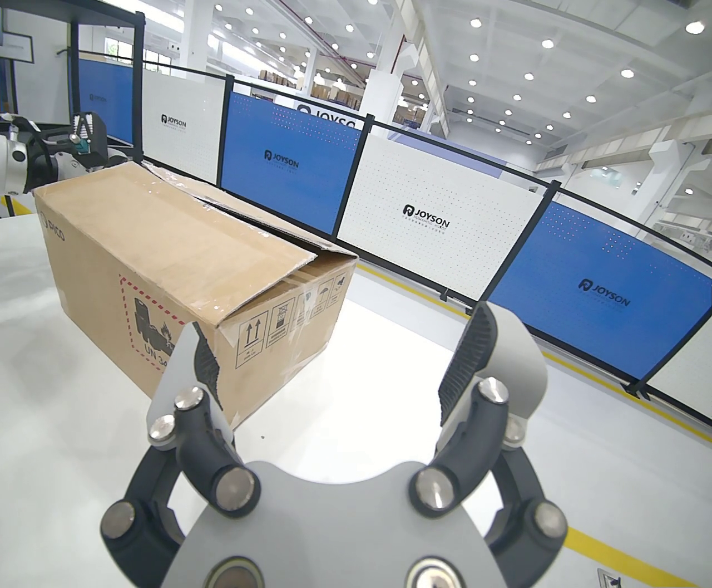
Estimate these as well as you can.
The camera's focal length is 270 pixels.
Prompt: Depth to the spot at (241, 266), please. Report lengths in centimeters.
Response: About 22.9 cm.

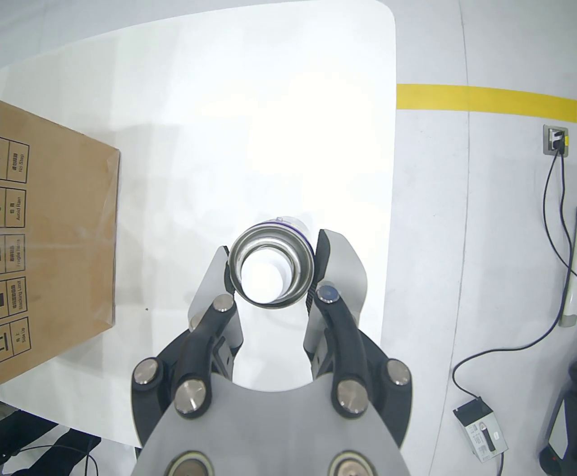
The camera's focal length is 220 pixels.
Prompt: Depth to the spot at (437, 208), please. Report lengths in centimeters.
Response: About 76.0 cm.

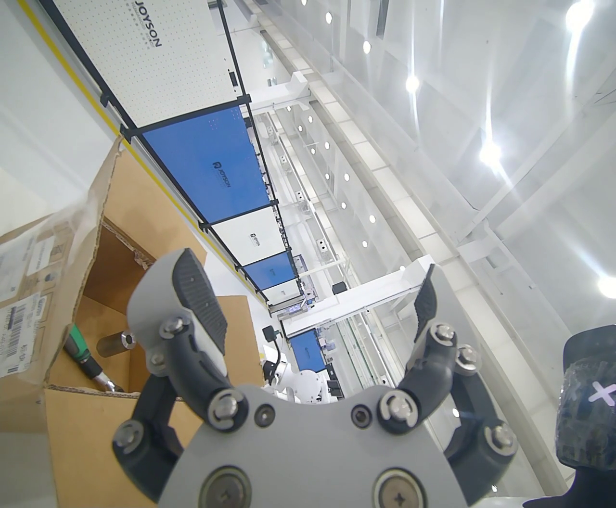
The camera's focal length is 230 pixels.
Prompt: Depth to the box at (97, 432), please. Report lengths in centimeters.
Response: About 19.7 cm.

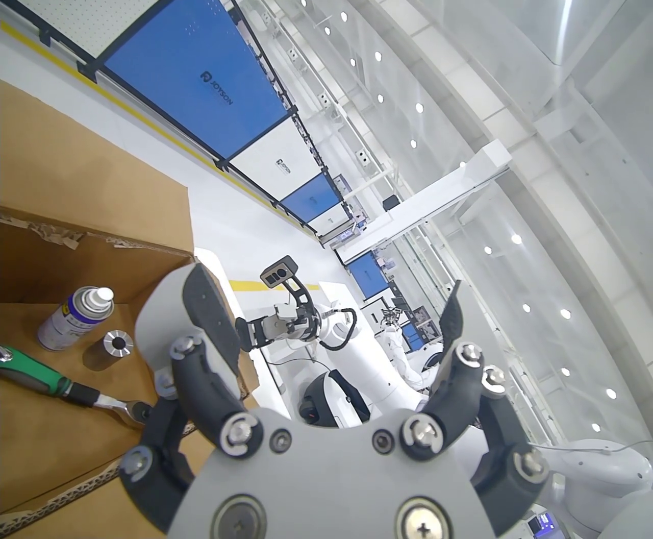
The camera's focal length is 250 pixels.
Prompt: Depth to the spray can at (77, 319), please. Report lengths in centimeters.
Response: About 24.4 cm.

